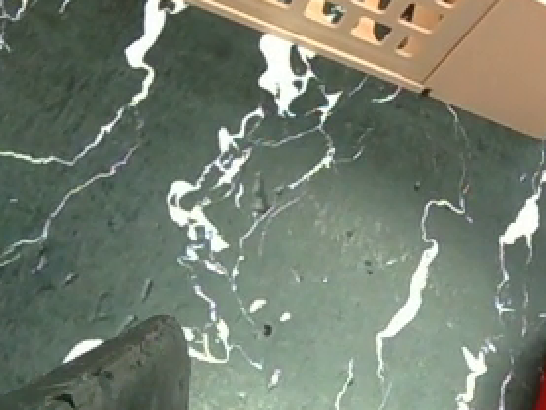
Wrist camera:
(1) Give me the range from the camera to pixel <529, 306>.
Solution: 36.0 cm.
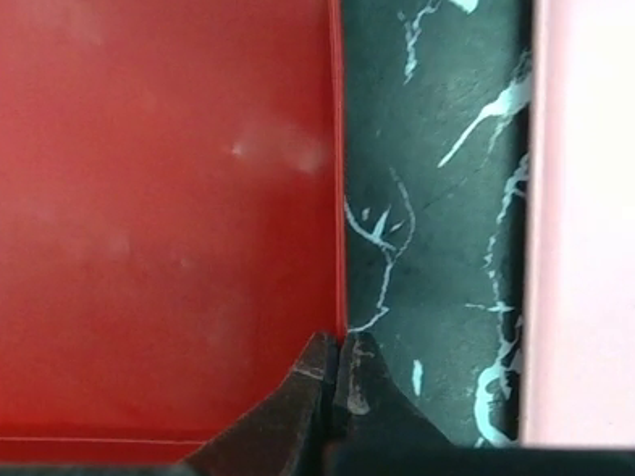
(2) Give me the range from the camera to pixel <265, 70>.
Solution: 15.7 cm.
